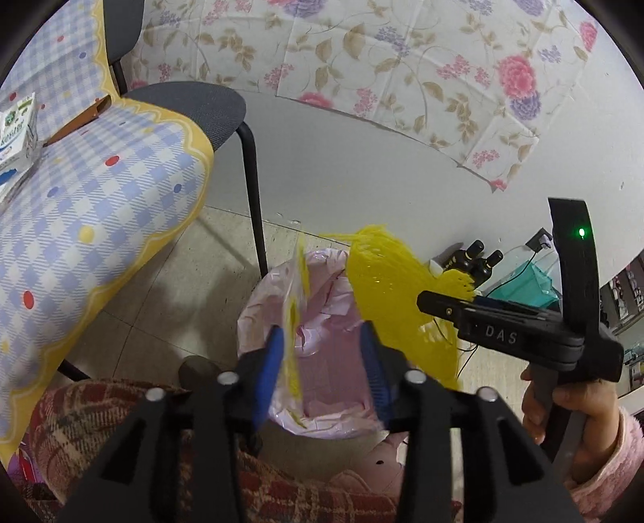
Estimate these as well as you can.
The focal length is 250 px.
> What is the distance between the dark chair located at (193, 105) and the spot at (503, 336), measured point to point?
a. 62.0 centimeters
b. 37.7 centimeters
b. 37.7 centimeters
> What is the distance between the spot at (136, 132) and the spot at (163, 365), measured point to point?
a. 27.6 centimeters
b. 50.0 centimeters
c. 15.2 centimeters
b. 50.0 centimeters
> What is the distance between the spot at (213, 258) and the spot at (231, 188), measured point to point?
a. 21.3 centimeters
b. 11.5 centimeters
a. 21.3 centimeters
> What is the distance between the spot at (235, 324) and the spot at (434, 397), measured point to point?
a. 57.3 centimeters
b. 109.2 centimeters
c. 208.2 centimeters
a. 57.3 centimeters
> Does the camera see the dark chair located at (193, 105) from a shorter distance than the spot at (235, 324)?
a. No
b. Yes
b. Yes
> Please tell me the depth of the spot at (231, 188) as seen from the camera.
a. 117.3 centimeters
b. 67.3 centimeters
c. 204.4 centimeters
b. 67.3 centimeters
